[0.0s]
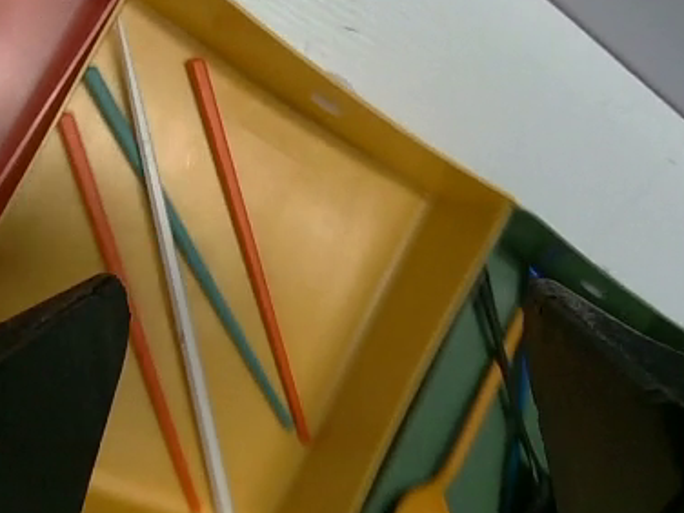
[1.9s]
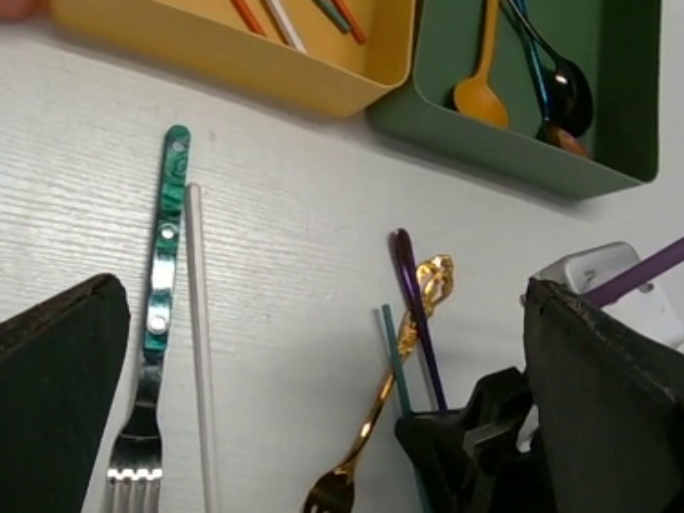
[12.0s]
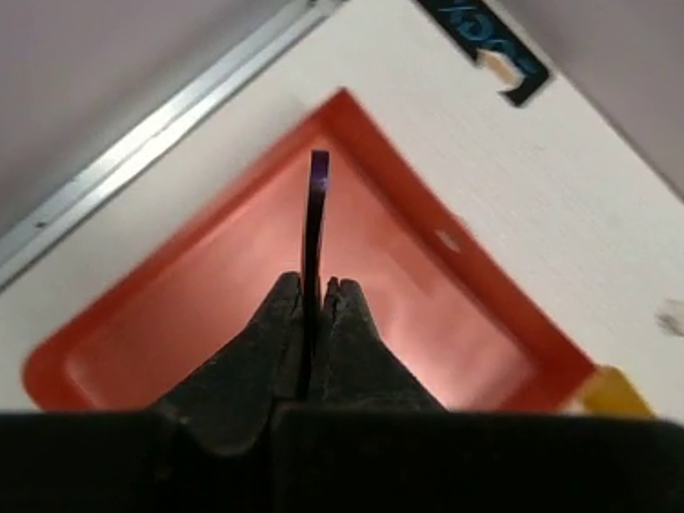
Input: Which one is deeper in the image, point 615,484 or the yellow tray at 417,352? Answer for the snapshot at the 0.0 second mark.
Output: yellow tray at 417,352
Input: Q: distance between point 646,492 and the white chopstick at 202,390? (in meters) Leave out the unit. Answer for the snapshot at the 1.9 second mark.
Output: 0.294
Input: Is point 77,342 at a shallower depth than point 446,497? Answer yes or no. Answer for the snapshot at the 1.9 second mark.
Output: yes
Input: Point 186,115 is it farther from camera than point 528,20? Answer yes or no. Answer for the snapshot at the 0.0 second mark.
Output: no
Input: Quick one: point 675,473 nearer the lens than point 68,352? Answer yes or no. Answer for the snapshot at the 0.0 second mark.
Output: yes
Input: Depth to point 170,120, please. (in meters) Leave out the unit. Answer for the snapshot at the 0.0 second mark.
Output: 0.306
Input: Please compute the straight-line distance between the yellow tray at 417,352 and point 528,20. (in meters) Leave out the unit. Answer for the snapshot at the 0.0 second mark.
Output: 0.197
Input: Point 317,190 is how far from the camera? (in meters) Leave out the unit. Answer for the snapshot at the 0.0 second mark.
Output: 0.342
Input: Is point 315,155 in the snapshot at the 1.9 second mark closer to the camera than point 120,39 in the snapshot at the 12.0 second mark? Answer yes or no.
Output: no
